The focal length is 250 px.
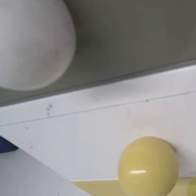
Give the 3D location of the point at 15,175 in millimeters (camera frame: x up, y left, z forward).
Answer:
(-101, 104, 391)

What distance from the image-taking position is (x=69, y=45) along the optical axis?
0.077m

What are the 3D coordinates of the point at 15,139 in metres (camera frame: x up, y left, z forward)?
(-0.023, 0.043, 0.165)

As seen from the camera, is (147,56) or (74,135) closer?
(147,56)

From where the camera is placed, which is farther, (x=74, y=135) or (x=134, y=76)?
(x=74, y=135)

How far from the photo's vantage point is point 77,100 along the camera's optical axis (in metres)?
0.116

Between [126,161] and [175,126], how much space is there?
0.092ft

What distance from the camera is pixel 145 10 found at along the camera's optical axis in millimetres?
75

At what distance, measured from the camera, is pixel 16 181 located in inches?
14.92

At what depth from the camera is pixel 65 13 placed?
3.11 inches

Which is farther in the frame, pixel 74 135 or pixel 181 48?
pixel 74 135

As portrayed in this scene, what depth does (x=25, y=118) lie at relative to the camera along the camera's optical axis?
14.3cm

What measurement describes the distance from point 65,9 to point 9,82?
0.023 meters

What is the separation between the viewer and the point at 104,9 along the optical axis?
8.0 centimetres

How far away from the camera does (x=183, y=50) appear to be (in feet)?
0.256

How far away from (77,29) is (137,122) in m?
0.043

